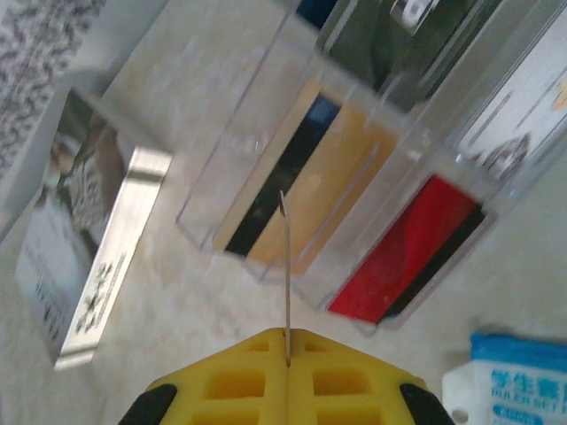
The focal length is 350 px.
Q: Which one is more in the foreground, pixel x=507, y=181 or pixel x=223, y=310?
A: Pixel x=507, y=181
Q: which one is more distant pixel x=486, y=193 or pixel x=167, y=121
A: Pixel x=167, y=121
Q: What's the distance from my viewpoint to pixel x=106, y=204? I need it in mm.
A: Around 334 millimeters
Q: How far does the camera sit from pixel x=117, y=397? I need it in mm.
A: Around 377 millimeters
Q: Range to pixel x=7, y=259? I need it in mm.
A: Around 608 millimeters
